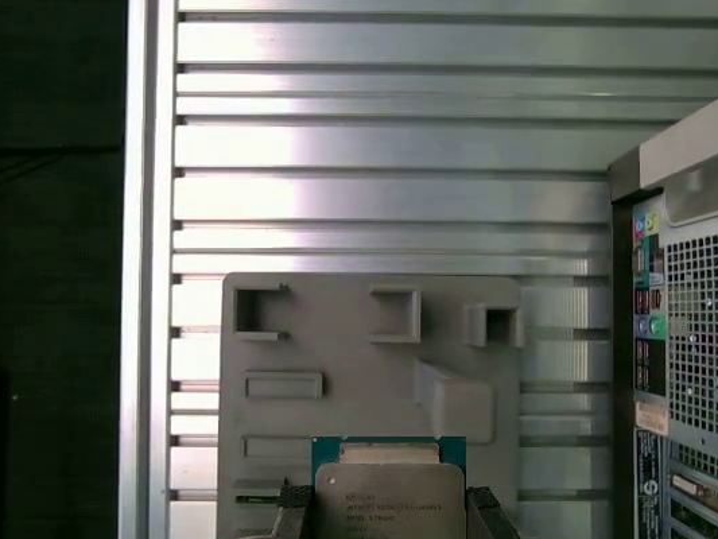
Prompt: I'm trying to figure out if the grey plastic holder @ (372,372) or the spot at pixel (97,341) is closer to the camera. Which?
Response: It looks like the grey plastic holder @ (372,372) is nearer.

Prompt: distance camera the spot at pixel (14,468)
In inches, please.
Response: I'd say 46.0in.

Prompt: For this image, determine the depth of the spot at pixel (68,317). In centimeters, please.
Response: The spot at pixel (68,317) sits about 120.7cm away.

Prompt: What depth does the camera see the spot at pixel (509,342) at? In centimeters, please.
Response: It's 36.3cm away.

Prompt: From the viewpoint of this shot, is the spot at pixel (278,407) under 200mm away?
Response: No

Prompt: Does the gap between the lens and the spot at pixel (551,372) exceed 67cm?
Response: No

